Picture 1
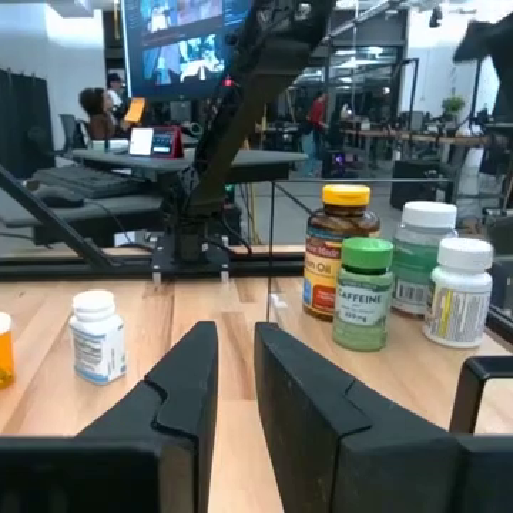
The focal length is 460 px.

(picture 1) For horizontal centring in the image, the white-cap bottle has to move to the left.
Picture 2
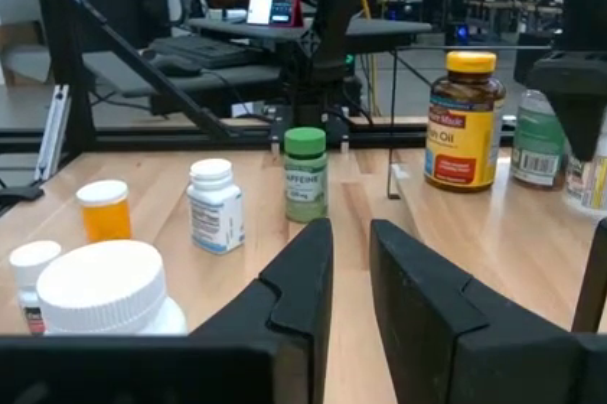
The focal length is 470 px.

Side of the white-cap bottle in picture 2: right.
